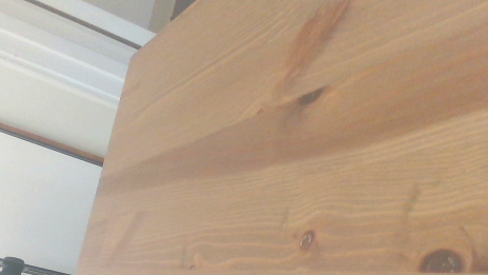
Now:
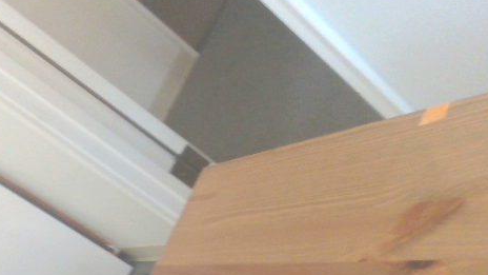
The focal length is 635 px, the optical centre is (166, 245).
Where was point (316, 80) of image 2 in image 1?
out of view
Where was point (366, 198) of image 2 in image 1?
[261, 35]
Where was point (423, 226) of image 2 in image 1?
[312, 47]
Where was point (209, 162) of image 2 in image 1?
hidden
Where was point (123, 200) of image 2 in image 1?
hidden
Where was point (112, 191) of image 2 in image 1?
hidden
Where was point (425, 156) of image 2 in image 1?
out of view
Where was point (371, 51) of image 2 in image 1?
out of view
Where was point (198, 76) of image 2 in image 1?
out of view
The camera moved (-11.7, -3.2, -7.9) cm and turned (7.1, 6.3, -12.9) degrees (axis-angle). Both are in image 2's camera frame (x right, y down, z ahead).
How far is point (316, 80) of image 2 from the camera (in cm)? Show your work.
Same point in image 1: out of view, so can't triangulate
Estimated depth ~ 217.6 cm
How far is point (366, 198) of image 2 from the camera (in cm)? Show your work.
Same point in image 1: (261, 35)
Lens distortion: small
Corrected for the turn = (261, 35) rotated by (-7.1, -6.3, 12.9) degrees = (223, 138)
Disparity in x = 223 - 366 = -143 px
Pixels from centre = 223 - 166 = 57 px
Depth = (focal length * move right - pixels from centre * move ahead) / disparity = (635 * (-11.7) - 57 * (-7.9)) / (-143) = (-7429.5 - (-450.3)) / (-143) = -6979.2 / (-143) = 48.8 cm
